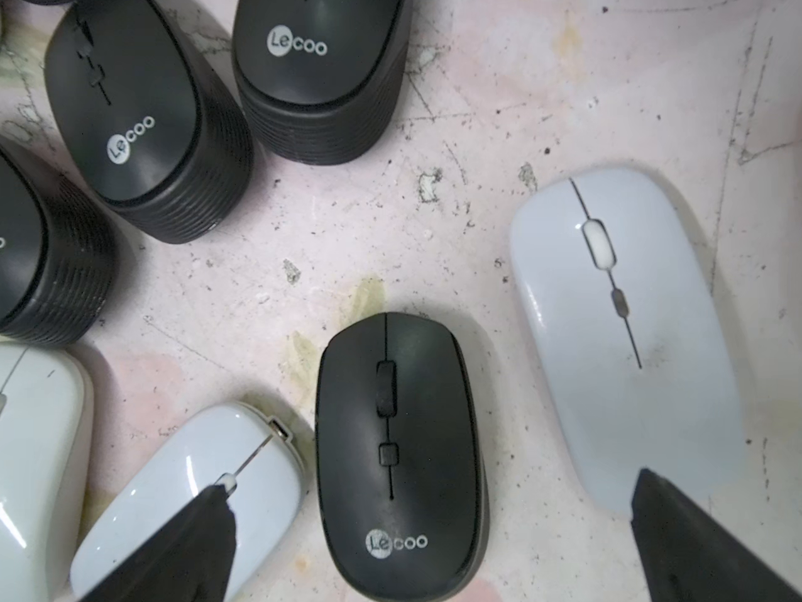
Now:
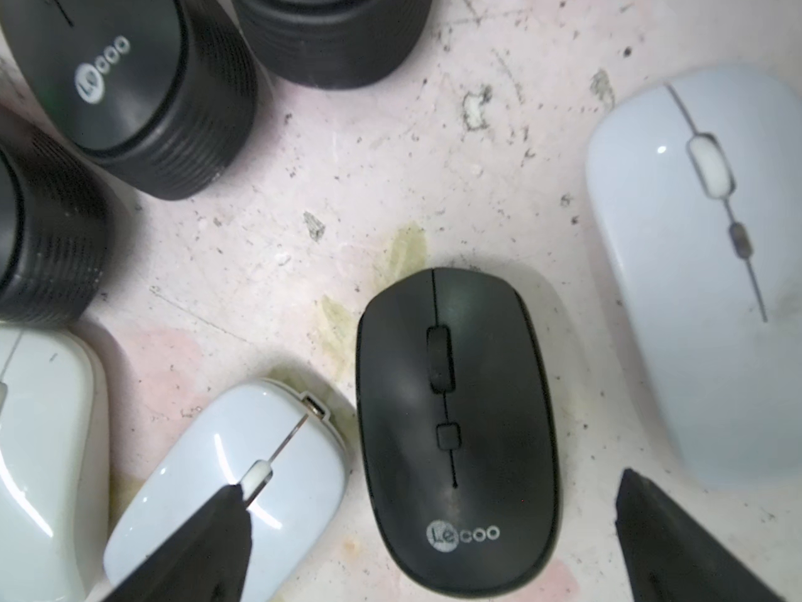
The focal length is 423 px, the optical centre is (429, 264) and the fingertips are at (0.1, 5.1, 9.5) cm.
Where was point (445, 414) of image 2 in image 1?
[387, 435]
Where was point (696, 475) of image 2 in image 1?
[600, 503]
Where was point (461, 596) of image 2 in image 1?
out of view
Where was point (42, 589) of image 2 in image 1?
[8, 597]
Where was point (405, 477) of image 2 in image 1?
[350, 489]
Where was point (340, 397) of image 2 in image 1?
[302, 423]
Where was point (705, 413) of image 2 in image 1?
[599, 446]
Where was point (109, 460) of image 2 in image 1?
[86, 474]
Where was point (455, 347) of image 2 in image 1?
[400, 379]
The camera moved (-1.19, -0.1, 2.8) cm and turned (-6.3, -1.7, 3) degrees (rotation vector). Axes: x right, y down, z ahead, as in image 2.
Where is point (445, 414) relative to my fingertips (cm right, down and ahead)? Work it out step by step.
Match in image 1: (387, 435)
Lens distortion: small
Without the rotation = (387, 435) rotated by (6.3, 1.7, -3) degrees = (408, 384)
Disparity in x = 408 − 445 = -37 px
Pixels from centre = 408 − 429 = -21 px
Depth = (focal length × move right − pixels from centre × move ahead) ÷ disparity = (423 × (-1.19) − (-21) × 2.8) ÷ (-37) = (-503.37 − (-58.8)) ÷ (-37) = -444.57 ÷ (-37) = 12.0 cm
Right of the camera ≈ 0.5 cm
Down from the camera ≈ 4.0 cm
From the fingertips = (right, down, depth) − fingertips = (0.5, 4.0, 12.0) − (0.1, 5.1, 9.5) = (0.4, -1.1, 2.5) cm
Would the fingertips close on that exact spot? no
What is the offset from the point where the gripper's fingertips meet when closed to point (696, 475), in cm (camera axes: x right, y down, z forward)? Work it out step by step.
Match in image 1: (600, 503)
Lens distortion: small
Without the rotation = (600, 503) rotated by (6.3, 1.7, -3) degrees = (616, 439)
Disparity in x = 616 − 696 = -80 px
Pixels from centre = 616 − 429 = 187 px
Depth = (focal length × move right − pixels from centre × move ahead) ÷ disparity = (423 × (-1.19) − 187 × 2.8) ÷ (-80) = (-503.37 − 523.6) ÷ (-80) = -1026.97 ÷ (-80) = 12.8 cm
Right of the camera ≈ 8.1 cm
Down from the camera ≈ 6.0 cm
From the fingertips = (right, down, depth) − fingertips = (8.1, 6.0, 12.8) − (0.1, 5.1, 9.5) = (8.0, 0.9, 3.3) cm
Would the fingertips close on that exact spot? no
